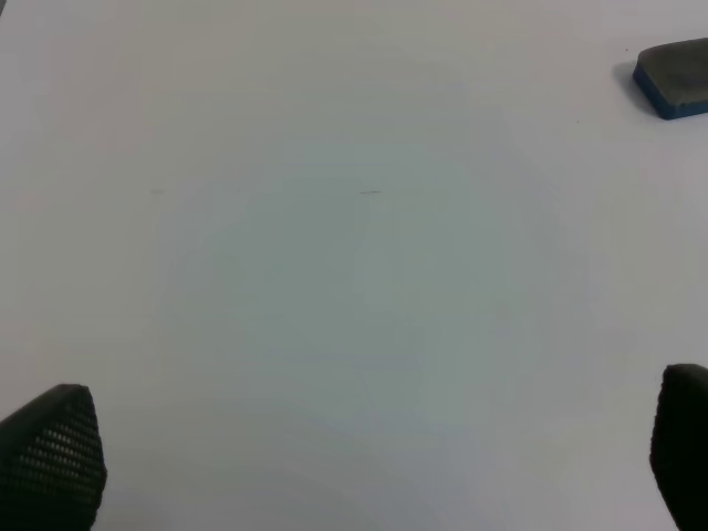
Q: Pixel (172, 368) vs pixel (625, 187): is the first one nearer the camera? Yes or no?
A: Yes.
Q: Tell me the distance from the viewpoint to pixel (449, 76). In centimeters, please. Use a full sentence.
A: Relative to the camera, pixel (449, 76) sits at a depth of 52.1 centimeters.
Q: What's the distance from my viewpoint to pixel (487, 22) in centimeters? Use a full sentence.
A: The distance from the camera to pixel (487, 22) comes out to 55.7 centimeters.
